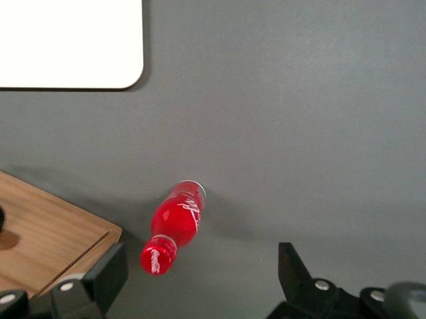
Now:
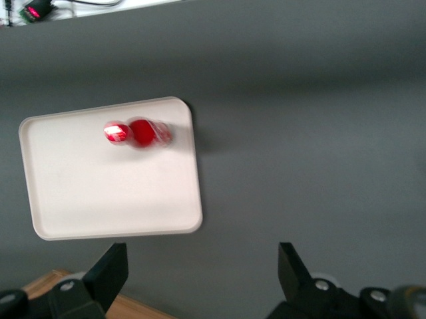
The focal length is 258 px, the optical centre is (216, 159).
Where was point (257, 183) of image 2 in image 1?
[229, 26]
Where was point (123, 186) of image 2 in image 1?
[30, 11]
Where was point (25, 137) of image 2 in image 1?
out of view
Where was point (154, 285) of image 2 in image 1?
[69, 167]
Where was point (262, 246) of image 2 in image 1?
[226, 121]
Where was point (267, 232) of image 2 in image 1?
[235, 101]
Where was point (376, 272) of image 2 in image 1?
[368, 167]
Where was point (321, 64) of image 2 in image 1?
out of view
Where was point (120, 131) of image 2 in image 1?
out of view
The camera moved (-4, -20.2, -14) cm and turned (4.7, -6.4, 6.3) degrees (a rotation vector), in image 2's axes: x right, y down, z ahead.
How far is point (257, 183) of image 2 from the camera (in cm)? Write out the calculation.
Match in image 1: (229, 26)
Lens distortion: small
With the camera's turn undone = (229, 26) rotated by (-4.7, 6.4, -6.3) degrees = (244, 49)
Parallax in y = 49 - 183 = -134 px
Pixels from centre = 49 - 159 = -110 px
Depth = (focal length * move down - pixels from centre * move ahead) / parallax = (258 * (-20.2) - (-110) * (-14)) / (-134) = (-5211.6 - 1540) / (-134) = -6751.6 / (-134) = 50.4 cm
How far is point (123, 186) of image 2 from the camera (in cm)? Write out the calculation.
Match in image 1: (30, 11)
Lens distortion: small
With the camera's turn undone = (30, 11) rotated by (-4.7, 6.4, -6.3) degrees = (64, 64)
Parallax in y = 64 - 186 = -122 px
Pixels from centre = 64 - 159 = -95 px
Depth = (focal length * move down - pixels from centre * move ahead) / parallax = (258 * (-20.2) - (-95) * (-14)) / (-122) = (-5211.6 - 1330) / (-122) = -6541.6 / (-122) = 53.6 cm
